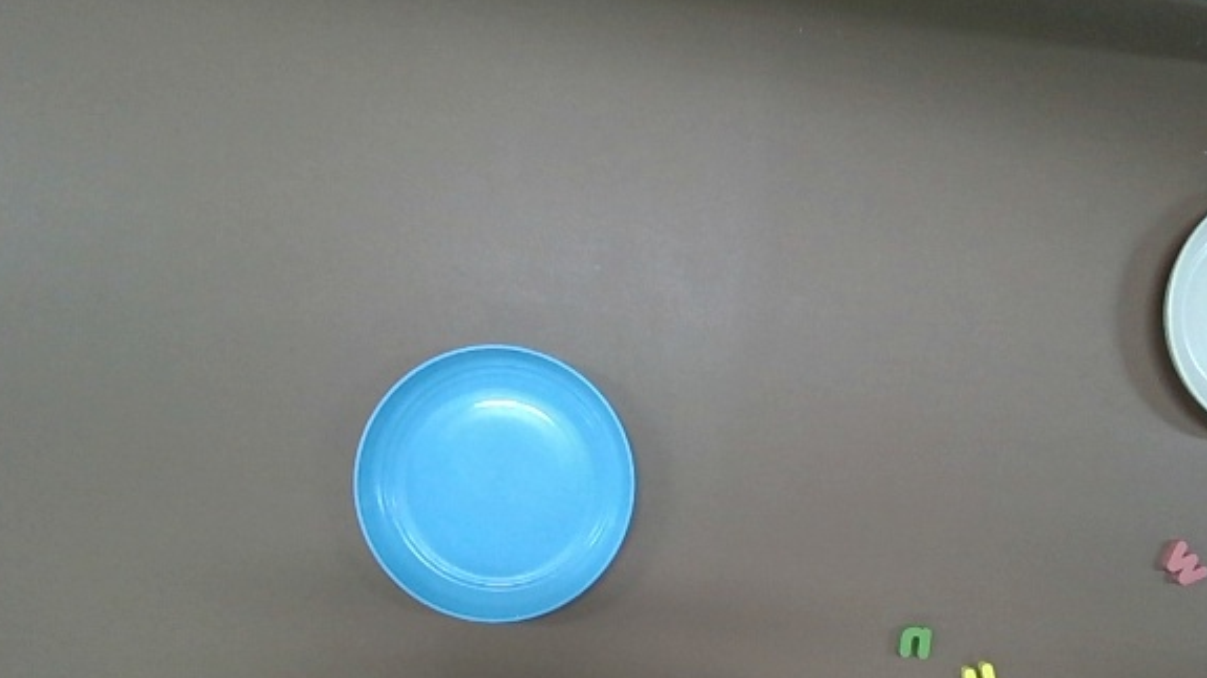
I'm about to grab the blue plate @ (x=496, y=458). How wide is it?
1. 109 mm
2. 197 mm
2
